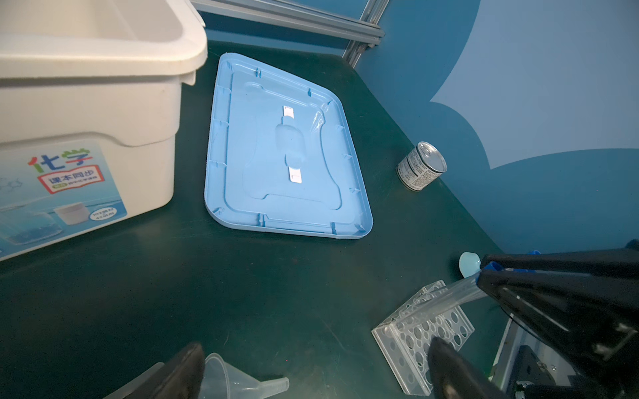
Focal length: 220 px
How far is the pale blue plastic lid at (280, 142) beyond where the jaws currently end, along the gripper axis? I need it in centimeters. 31.7 centimeters
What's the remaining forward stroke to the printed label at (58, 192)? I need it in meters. 0.079 meters
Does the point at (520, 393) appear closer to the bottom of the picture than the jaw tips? yes
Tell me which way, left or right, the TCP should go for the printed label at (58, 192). left
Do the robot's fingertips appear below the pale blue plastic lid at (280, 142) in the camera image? yes
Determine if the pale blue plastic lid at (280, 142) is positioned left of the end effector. yes
